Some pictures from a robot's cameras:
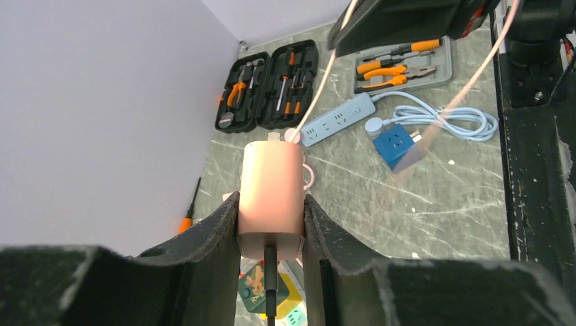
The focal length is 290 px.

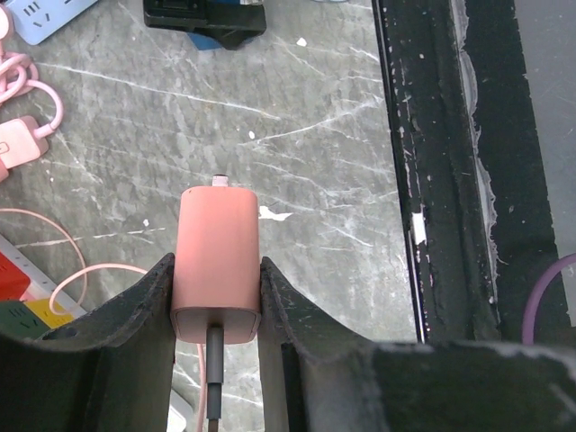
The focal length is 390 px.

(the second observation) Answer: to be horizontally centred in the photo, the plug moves right.
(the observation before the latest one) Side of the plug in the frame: right.
